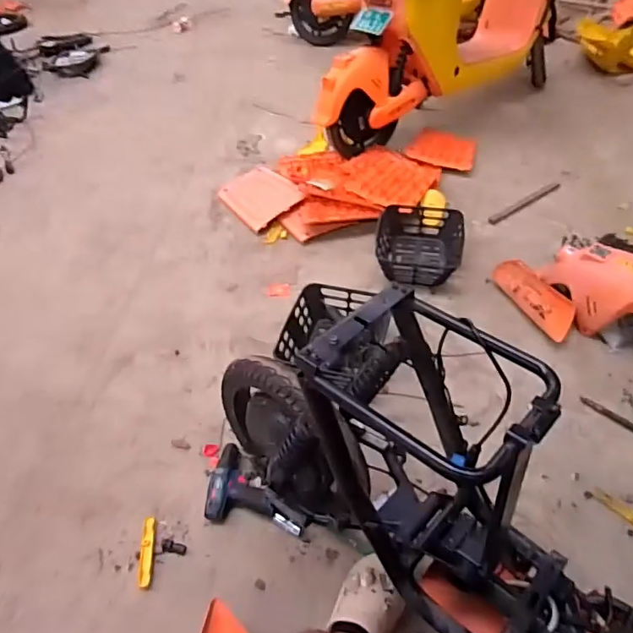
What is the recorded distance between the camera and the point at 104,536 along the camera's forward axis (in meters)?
1.131

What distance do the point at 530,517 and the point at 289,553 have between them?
1.853 feet

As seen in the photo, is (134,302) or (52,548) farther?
(134,302)

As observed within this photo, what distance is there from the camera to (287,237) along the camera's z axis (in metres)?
2.013

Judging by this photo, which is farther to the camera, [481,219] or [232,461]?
[481,219]

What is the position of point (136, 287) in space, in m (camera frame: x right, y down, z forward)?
(-0.630, -0.098, 1.785)

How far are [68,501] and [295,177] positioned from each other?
5.210ft

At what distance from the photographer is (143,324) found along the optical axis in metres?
1.649

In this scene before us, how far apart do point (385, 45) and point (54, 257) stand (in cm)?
156.4

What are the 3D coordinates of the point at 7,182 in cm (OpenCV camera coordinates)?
(-143.8, -62.0, 238.6)

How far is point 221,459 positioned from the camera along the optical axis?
1249 millimetres

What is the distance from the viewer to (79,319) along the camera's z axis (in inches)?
65.01

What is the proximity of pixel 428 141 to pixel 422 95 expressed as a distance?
0.214 meters

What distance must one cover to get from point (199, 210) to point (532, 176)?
4.767 feet

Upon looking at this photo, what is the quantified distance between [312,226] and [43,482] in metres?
1.265

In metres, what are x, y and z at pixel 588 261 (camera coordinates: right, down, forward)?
(0.810, -0.162, 1.566)

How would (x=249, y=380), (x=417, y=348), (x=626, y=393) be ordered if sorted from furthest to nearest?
(x=626, y=393)
(x=249, y=380)
(x=417, y=348)

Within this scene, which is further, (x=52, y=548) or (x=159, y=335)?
(x=159, y=335)

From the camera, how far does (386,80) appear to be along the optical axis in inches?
87.71

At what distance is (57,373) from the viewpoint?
1.496 metres

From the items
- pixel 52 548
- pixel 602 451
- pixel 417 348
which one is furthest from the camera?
pixel 602 451

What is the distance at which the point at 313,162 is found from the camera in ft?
7.902

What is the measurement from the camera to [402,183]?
2.100 meters
